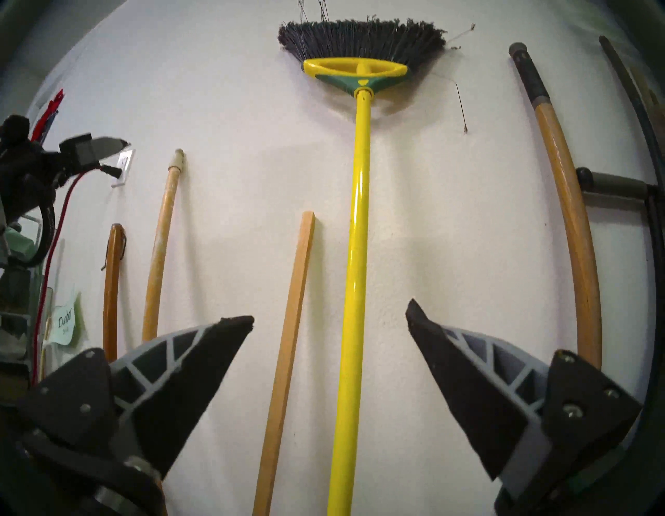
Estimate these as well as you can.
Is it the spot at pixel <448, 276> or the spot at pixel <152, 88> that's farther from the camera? The spot at pixel <152, 88>.
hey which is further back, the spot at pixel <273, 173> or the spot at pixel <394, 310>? The spot at pixel <273, 173>.
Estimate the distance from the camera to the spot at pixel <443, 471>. About 12.5 inches.
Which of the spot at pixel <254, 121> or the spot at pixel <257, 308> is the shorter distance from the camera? The spot at pixel <257, 308>.
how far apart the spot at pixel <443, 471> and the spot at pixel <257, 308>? About 15.7 inches.
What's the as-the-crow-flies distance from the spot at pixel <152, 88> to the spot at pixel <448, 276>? About 40.0 inches.
